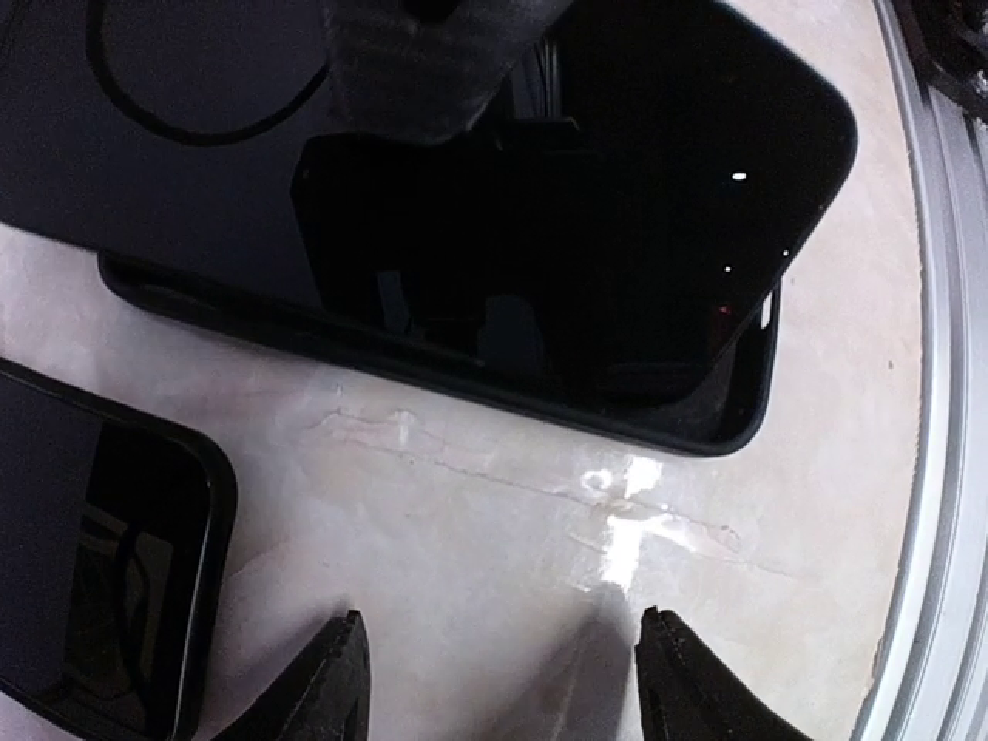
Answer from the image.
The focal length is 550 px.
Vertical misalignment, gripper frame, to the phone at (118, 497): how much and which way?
In the end effector's frame, the phone at (118, 497)'s up/down displacement from the approach line is 2.5 centimeters up.
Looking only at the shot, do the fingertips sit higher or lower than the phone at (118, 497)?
In the shot, the fingertips appear lower than the phone at (118, 497).
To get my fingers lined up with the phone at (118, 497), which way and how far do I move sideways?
Seen from the wrist camera, the phone at (118, 497) is offset from the fingertips by 7.7 centimeters to the left.
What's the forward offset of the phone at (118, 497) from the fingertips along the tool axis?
The approach depth from the fingertips to the phone at (118, 497) is about 0.7 centimeters.
